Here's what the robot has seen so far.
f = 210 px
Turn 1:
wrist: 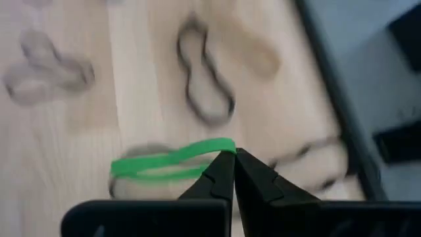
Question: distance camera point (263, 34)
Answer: ~0.327 m

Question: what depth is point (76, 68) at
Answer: ~0.226 m

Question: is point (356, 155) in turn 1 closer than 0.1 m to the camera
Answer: No

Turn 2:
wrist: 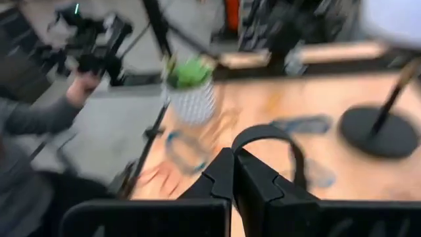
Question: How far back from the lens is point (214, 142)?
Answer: ~0.558 m

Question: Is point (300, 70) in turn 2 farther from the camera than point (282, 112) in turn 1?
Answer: Yes

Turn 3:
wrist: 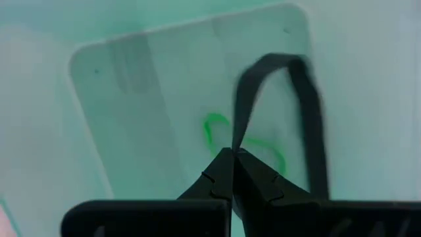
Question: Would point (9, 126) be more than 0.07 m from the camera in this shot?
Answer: Yes

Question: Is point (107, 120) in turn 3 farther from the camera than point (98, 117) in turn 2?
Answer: No

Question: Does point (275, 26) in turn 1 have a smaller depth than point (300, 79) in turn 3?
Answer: No

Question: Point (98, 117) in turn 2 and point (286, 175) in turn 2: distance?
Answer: ~2.254 m

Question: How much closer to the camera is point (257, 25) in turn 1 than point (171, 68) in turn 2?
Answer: 0.218 m

